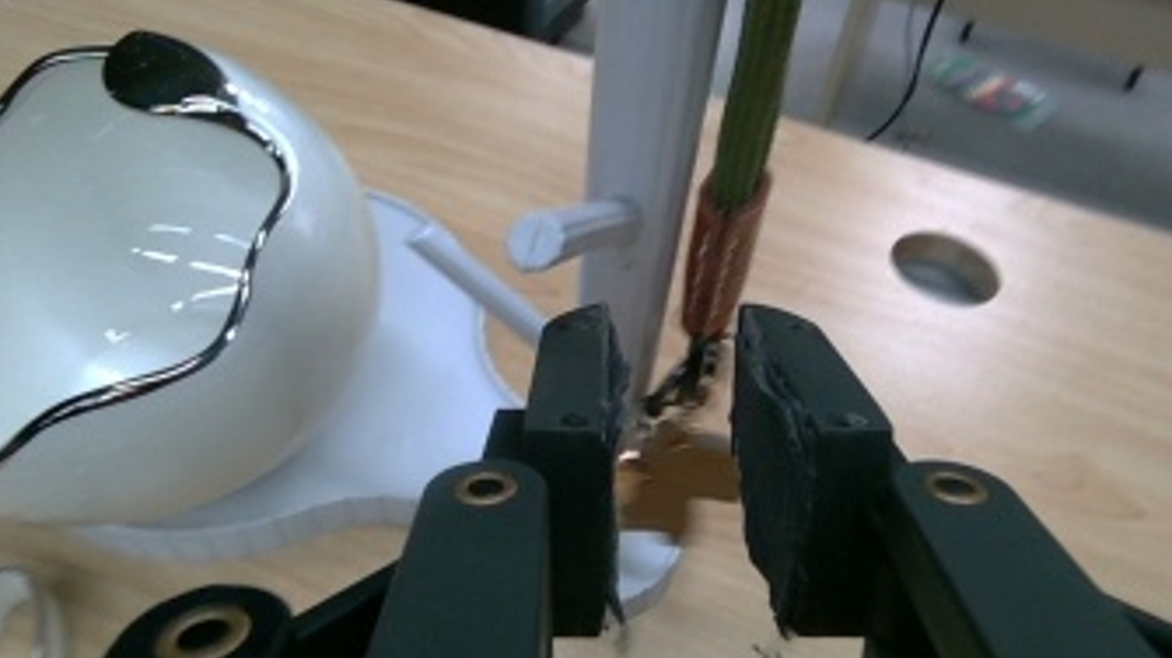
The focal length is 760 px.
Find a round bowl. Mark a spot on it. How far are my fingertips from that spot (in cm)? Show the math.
Where the fingertips would meet: pixel (674, 372), depth ~ 11.2 cm
Round bowl: pixel (127, 243), depth ~ 24.4 cm
Ahead = object depth - fingertip depth = 24.4 - 11.2 = 13.2 cm
Right of the fingertips ~ -16.6 cm
Down from the fingertips ~ -3.4 cm
Total distance = sqrt(ahead**2 + right**2 + down**2) = sqrt(13.2**2 + (-16.6)**2 + (-3.4)**2) = 21.5 cm
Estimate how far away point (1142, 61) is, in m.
1.206
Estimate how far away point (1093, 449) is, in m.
0.284
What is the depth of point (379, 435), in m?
0.246
